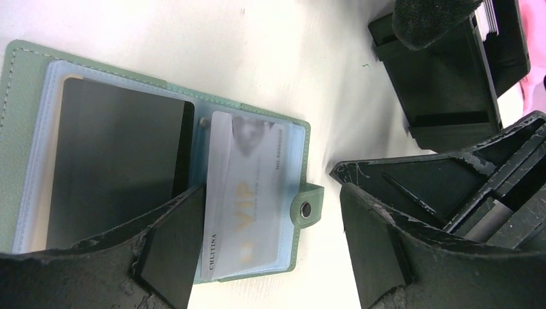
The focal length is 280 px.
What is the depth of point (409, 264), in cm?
7.3
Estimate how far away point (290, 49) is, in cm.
19.1
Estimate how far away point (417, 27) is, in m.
0.19
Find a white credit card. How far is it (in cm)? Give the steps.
Pixel: (245, 209)
Edge pixels: (241, 272), (251, 118)
Size in pixels = √((251 − 241)² + (272 − 118)²) = 154 px
Physical size ≈ 8.7 cm
Distance = focal length × physical size / size in pixels = 280 × 8.7 / 154 = 15.8 cm
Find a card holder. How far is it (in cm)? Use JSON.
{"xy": [29, 57], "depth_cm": 11.0}
